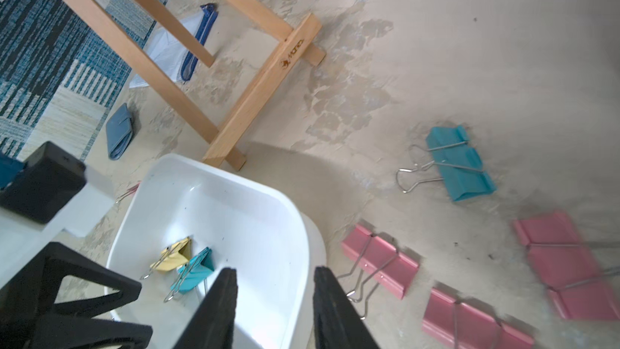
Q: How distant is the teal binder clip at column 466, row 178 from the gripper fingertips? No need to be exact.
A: 17 cm.
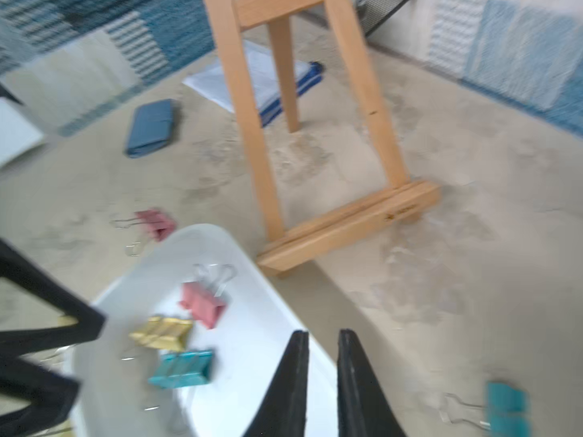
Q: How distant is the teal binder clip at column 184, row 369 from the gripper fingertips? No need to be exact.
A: 23 cm.
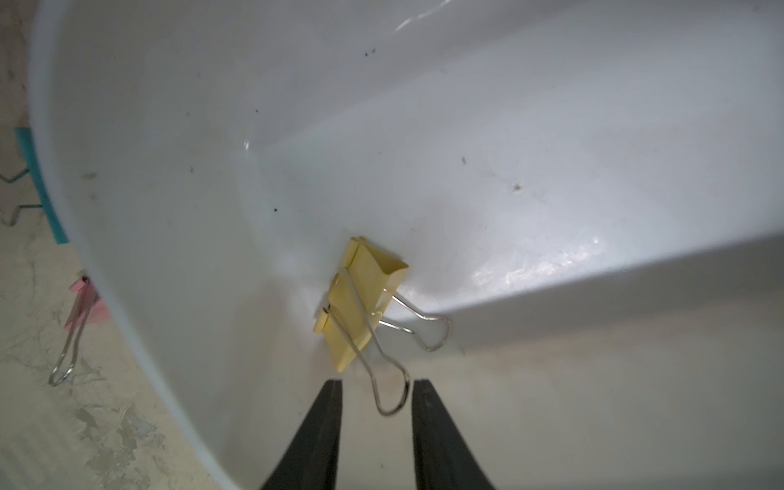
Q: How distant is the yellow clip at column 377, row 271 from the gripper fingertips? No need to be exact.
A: 4 cm.
